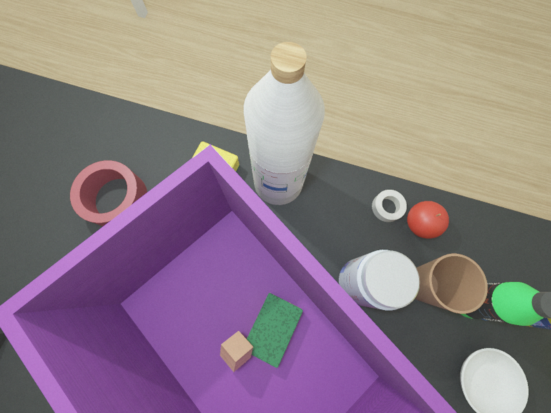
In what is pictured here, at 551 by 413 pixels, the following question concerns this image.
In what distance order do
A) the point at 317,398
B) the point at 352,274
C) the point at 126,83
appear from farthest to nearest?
the point at 126,83 → the point at 317,398 → the point at 352,274

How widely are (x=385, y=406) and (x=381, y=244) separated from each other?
0.238 m

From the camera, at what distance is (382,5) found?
152.9cm

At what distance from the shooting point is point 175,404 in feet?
1.365

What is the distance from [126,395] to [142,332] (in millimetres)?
152

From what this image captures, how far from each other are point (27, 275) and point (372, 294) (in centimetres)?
54.3

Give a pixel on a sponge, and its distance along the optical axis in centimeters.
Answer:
(273, 329), 46.7 centimeters

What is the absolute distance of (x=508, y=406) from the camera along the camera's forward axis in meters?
0.459

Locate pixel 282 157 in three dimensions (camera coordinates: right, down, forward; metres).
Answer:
(0.007, -0.055, 0.354)

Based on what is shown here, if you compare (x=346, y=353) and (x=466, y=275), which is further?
(x=346, y=353)

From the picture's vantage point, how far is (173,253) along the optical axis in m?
0.492

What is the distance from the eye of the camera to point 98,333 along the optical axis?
38.4 cm

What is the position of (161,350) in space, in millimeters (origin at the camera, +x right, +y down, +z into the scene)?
(-177, 223, 482)

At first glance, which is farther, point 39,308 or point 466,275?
point 466,275

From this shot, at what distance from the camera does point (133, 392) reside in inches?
14.10

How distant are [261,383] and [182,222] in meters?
0.275

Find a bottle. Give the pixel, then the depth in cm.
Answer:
(513, 304), 39.3 cm

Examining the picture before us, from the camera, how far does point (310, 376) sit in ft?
1.563

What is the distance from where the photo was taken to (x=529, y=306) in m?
0.377
